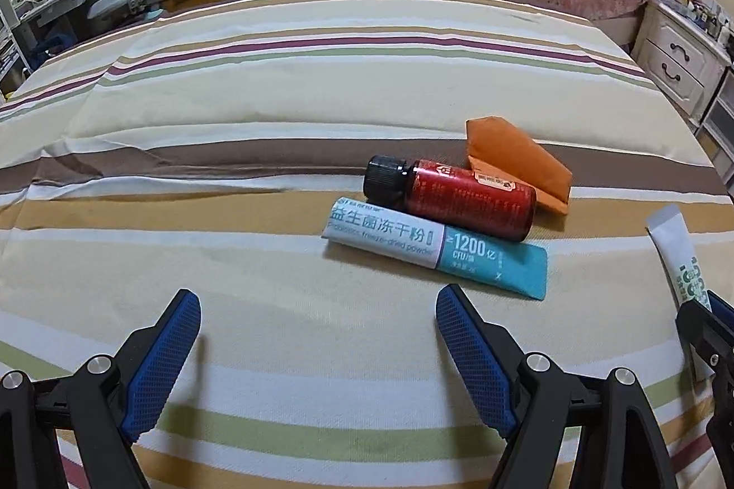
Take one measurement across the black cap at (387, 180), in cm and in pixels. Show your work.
True span ≈ 1.8 cm
Endpoints: (364, 177), (406, 184)
Span in pixels = sqrt((406 - 364)^2 + (184 - 177)^2) = 43 px
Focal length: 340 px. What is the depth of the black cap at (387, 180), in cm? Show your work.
Depth = focal length * true span / span in pixels = 340 * 1.8 / 43 = 14.2 cm
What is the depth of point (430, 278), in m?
0.126
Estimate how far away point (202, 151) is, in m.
0.182
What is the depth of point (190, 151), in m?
0.184
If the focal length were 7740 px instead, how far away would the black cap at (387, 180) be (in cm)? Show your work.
Depth = focal length * true span / span in pixels = 7740 * 1.8 / 43 = 324.0 cm
